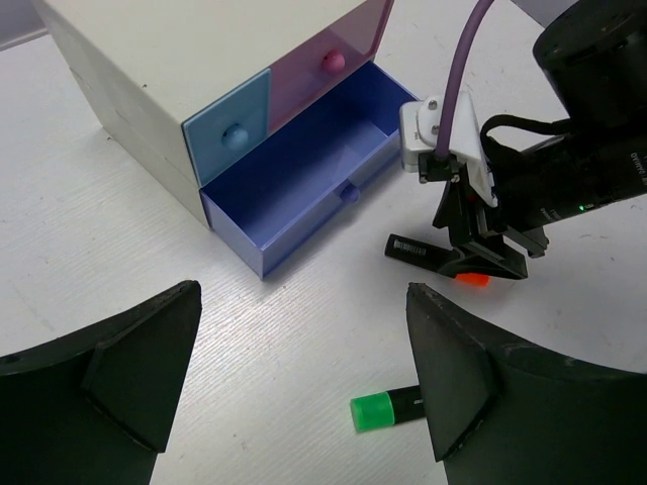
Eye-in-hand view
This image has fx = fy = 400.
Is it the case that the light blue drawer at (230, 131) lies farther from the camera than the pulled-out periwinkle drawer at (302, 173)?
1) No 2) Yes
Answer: 1
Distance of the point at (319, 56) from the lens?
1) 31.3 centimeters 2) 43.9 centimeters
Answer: 1
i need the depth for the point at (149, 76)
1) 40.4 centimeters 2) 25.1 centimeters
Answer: 2
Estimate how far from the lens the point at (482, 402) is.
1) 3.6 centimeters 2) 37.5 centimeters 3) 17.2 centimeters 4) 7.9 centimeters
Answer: 4
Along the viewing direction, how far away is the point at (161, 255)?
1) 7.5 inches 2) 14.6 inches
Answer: 2
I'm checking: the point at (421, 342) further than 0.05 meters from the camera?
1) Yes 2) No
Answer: 1
